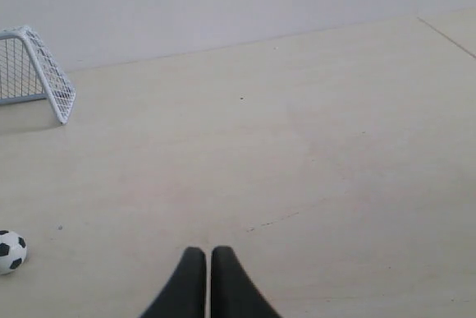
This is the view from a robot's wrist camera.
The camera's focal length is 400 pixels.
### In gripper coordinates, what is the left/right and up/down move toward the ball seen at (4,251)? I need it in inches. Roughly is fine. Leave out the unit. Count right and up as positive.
-6, -4

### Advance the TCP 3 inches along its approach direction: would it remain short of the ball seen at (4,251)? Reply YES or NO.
YES

